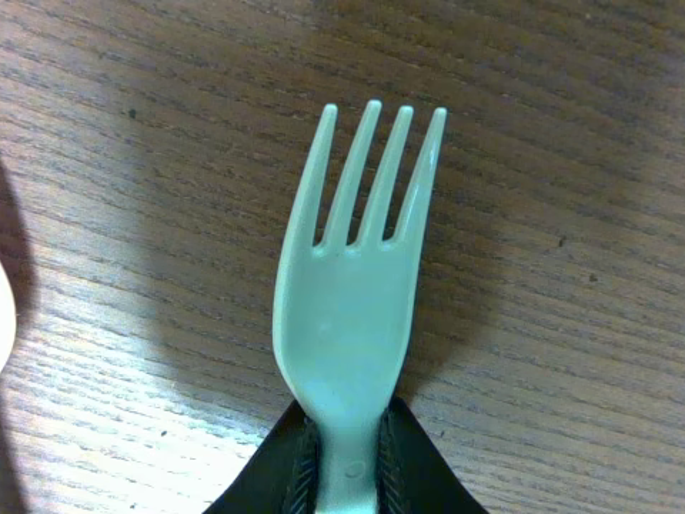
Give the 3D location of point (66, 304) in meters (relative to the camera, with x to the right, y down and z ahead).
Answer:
(-0.052, 0.009, 0.087)

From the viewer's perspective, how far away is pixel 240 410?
0.095 metres

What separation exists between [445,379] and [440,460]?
0.096 ft

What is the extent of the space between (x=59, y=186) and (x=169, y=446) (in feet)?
0.188

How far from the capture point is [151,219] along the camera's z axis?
0.265 ft

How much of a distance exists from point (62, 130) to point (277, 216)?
0.124 feet

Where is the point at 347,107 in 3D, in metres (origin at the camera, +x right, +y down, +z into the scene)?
(0.001, -0.024, 0.075)

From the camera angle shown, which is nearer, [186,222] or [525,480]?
[186,222]

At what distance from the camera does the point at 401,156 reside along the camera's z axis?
0.077m

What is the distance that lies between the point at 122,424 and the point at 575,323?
0.309 ft

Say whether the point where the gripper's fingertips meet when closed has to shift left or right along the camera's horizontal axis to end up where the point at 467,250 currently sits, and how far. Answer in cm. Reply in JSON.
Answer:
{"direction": "right", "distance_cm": 2.3}

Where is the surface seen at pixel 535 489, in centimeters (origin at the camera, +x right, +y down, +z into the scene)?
(4.3, 5.2, 10.3)

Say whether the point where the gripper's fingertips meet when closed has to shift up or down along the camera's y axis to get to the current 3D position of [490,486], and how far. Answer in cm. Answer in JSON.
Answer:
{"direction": "down", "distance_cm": 1.7}

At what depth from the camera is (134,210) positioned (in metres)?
0.080

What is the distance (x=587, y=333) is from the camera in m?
0.090

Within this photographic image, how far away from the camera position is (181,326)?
88mm

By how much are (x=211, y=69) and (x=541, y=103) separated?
5.3 centimetres

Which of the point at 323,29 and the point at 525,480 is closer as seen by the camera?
the point at 323,29

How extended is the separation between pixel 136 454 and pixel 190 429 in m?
0.014

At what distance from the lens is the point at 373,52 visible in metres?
0.072

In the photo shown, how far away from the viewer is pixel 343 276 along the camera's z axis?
0.268 feet

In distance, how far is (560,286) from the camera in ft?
0.282

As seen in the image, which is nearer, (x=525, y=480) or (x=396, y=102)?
(x=396, y=102)

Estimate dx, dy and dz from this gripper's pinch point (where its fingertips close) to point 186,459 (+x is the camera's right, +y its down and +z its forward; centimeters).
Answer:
(-3.3, 1.0, 0.5)

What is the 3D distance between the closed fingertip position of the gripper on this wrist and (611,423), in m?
0.058
